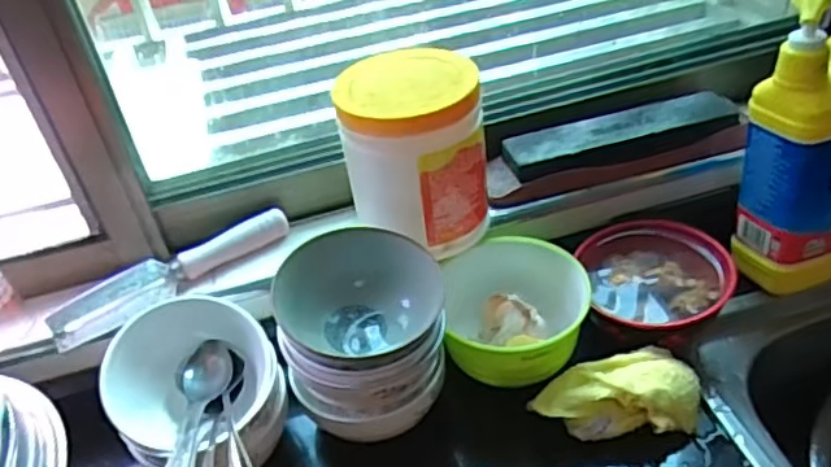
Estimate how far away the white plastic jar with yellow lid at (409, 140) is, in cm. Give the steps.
Endpoints: (435, 47), (437, 259)
True size ≈ 16.3 cm
Size in pixels = √((437 - 435)² + (259 - 47)²) = 212 px
Focal length ≈ 730 px
Distance = focal length × true size / size in pixels = 730 × 16.3 / 212 = 56.1 cm
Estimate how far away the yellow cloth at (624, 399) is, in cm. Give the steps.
Endpoints: (527, 404), (701, 390)
True size ≈ 12.7 cm
Size in pixels = √((701 - 527)² + (404 - 390)²) = 175 px
Distance = focal length × true size / size in pixels = 730 × 12.7 / 175 = 53.0 cm
